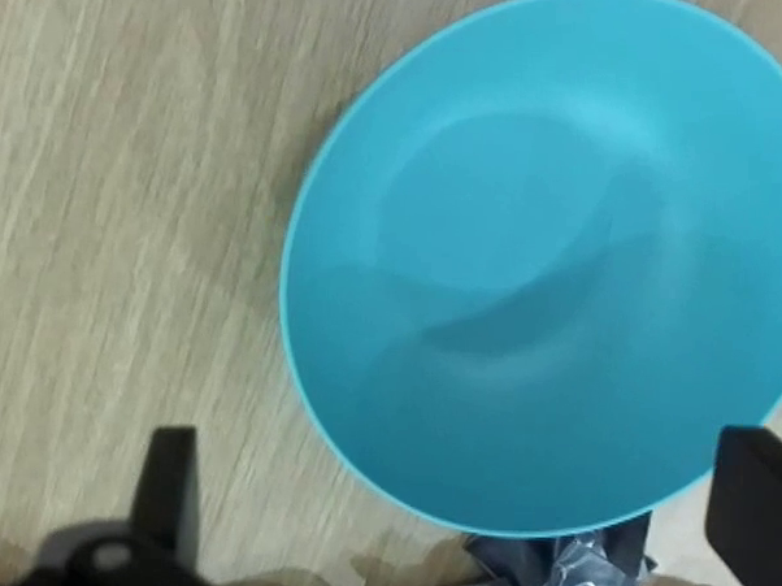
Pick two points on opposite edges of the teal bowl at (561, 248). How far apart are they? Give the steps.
True size: about 17.7 cm
Opposite edges: (345, 460), (773, 60)
Apparent size = sqrt((773 - 345)^2 + (460 - 60)^2) = 586 px
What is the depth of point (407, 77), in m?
0.31
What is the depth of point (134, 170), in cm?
32.3
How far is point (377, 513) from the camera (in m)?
0.39
